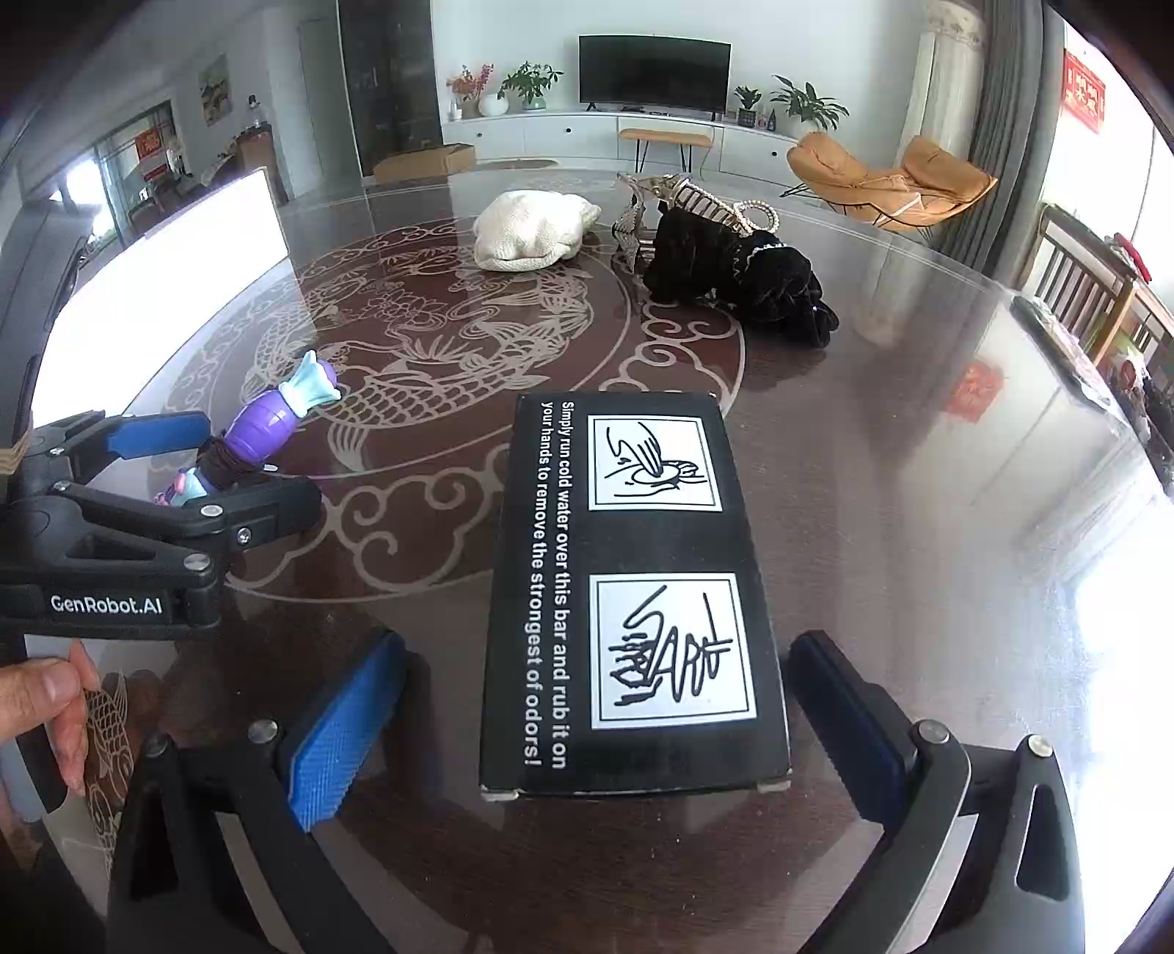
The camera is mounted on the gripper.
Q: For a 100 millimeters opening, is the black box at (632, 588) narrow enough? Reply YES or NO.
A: YES
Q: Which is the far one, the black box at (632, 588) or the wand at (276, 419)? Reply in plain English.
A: Of the black box at (632, 588) and the wand at (276, 419), the more distant from the viewpoint is the wand.
